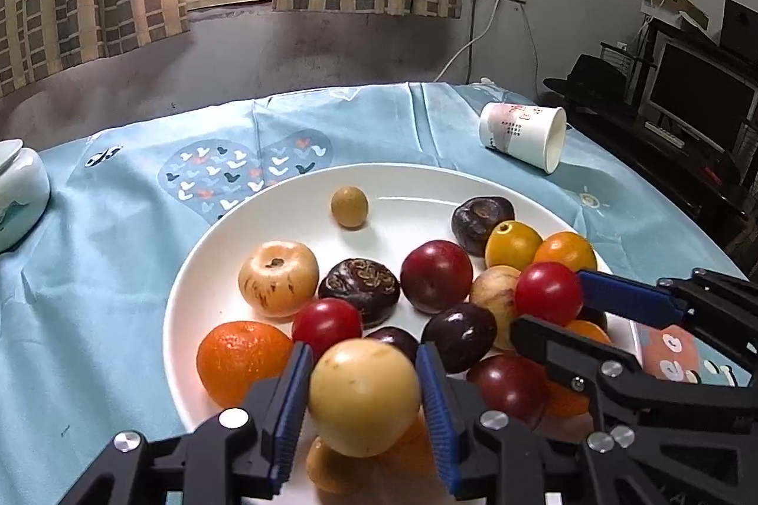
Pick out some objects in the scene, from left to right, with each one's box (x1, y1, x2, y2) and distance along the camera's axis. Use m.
small brown longan: [306, 437, 374, 496]; 0.113 m
dark wrinkled date: [318, 258, 400, 327]; 0.185 m
small brown longan: [331, 186, 368, 229]; 0.244 m
dark wrinkled date: [451, 196, 515, 257]; 0.233 m
white paper cup: [479, 103, 566, 173]; 0.316 m
yellow cherry tomato: [485, 220, 543, 271]; 0.194 m
yellow cherry tomato: [532, 232, 597, 273]; 0.162 m

